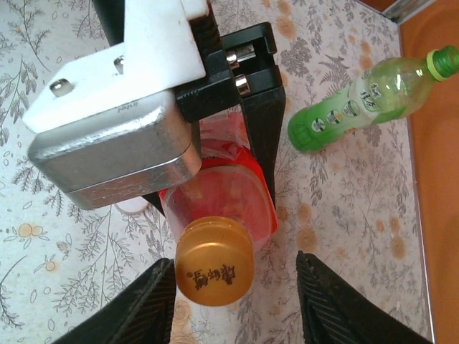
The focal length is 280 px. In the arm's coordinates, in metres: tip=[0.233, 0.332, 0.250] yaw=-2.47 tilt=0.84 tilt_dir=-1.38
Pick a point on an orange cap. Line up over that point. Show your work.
Orange cap: pixel (213, 261)
Going straight down, the gripper lands at: (234, 267)
Offset right in the image ≈ -0.007 m
Offset up in the image ≈ 0.002 m
Image right, in the arm's axes = (cos(yaw), sin(yaw)) = (cos(-2.47), sin(-2.47)) = (-0.783, -0.622)
Image up, in the arm's axes = (-sin(yaw), cos(yaw)) = (0.622, -0.783)
Move = offset right · image right + offset up · image up = -0.007 · (-0.783, -0.622) + 0.002 · (0.622, -0.783) = (0.007, 0.003) m
New position = tip + move = (0.233, 0.332) + (0.007, 0.003) = (0.240, 0.335) m
Length of the move = √(0.007² + 0.003²) = 0.008 m
Lined up before the move (within 0.02 m)? 0.008 < 0.02, so yes
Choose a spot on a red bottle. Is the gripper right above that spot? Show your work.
Red bottle: pixel (222, 193)
Going straight down, the gripper lands at: (234, 267)
Offset right in the image ≈ 0.008 m (measured parallel to the ground, though from here the point appears left of the landing spot)
Offset up in the image ≈ 0.031 m
Image right, in the arm's axes = (cos(yaw), sin(yaw)) = (cos(-2.47), sin(-2.47)) = (-0.783, -0.622)
Image up, in the arm's axes = (-sin(yaw), cos(yaw)) = (0.622, -0.783)
Move = offset right · image right + offset up · image up = 0.008 · (-0.783, -0.622) + 0.031 · (0.622, -0.783) = (0.013, -0.029) m
New position = tip + move = (0.233, 0.332) + (0.013, -0.029) = (0.246, 0.303) m
Length of the move = √(0.013² + (-0.029)²) = 0.032 m
Lined up (within 0.02 m)? 0.032 ≥ 0.02, so no
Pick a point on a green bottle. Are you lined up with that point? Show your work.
Green bottle: pixel (358, 104)
Going straight down, the gripper lands at: (234, 267)
Offset right in the image ≈ 0.207 m
Offset up in the image ≈ 0.159 m
Image right, in the arm's axes = (cos(yaw), sin(yaw)) = (cos(-2.47), sin(-2.47)) = (-0.783, -0.622)
Image up, in the arm's axes = (-sin(yaw), cos(yaw)) = (0.622, -0.783)
Move = offset right · image right + offset up · image up = 0.207 · (-0.783, -0.622) + 0.159 · (0.622, -0.783) = (-0.063, -0.253) m
New position = tip + move = (0.233, 0.332) + (-0.063, -0.253) = (0.170, 0.079) m
Length of the move = √((-0.063)² + (-0.253)²) = 0.261 m
Lined up (within 0.02 m)? 0.261 ≥ 0.02, so no
